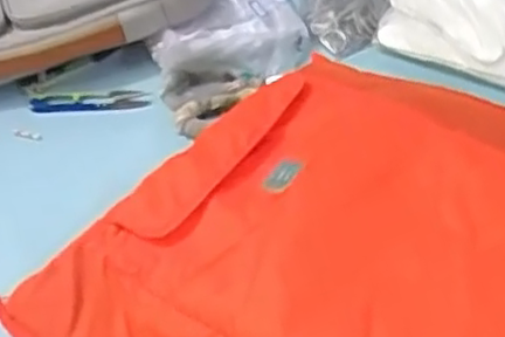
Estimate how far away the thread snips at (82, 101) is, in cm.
82.6
